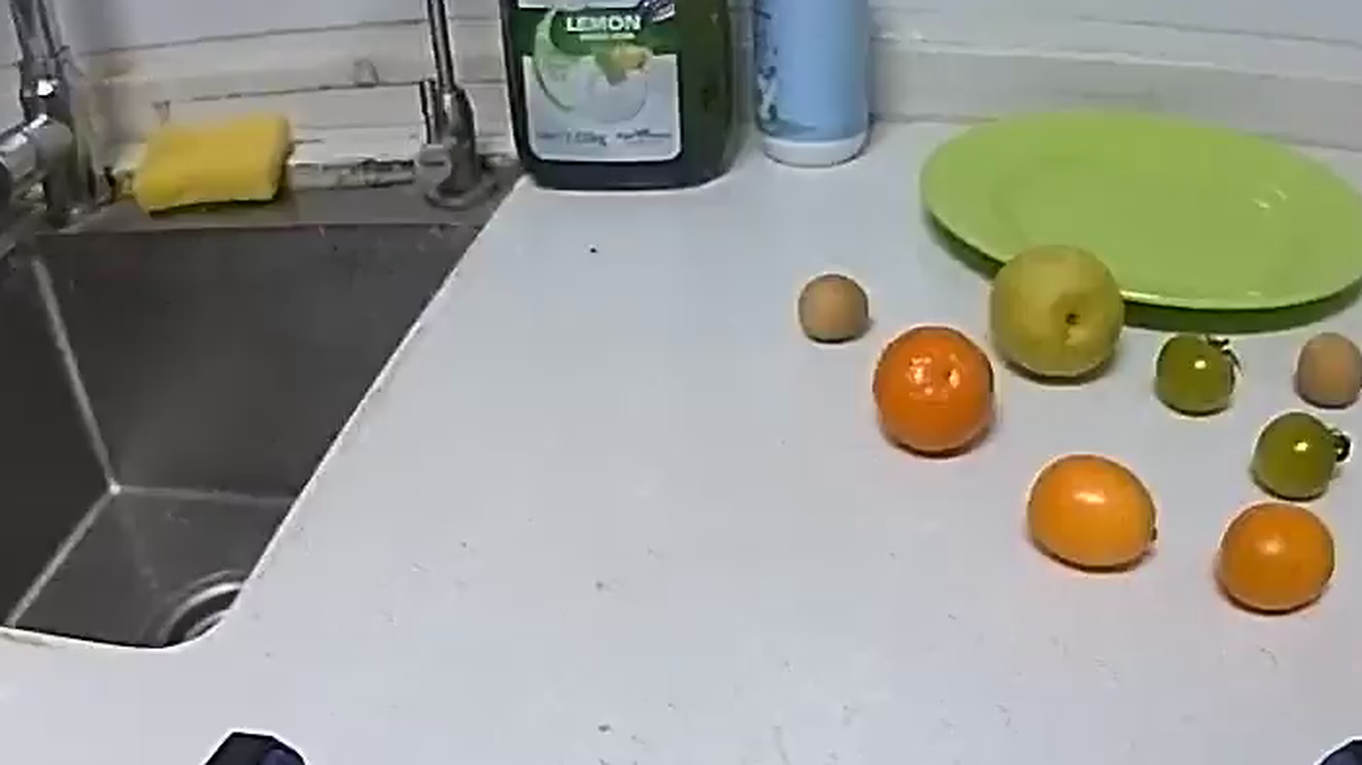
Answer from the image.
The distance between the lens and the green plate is 556 mm.
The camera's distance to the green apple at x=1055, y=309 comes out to 420 mm.
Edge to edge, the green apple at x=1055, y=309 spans 50 mm.
